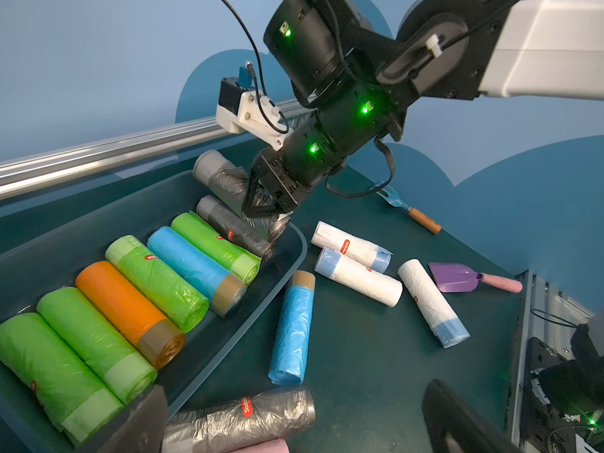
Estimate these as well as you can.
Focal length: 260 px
Q: What is the depth value of the storage box seen at (299, 249)? Roughly is fine.
A: 38 cm.
Q: The storage box seen at (299, 249), left of the hand or right of it?
A: Right.
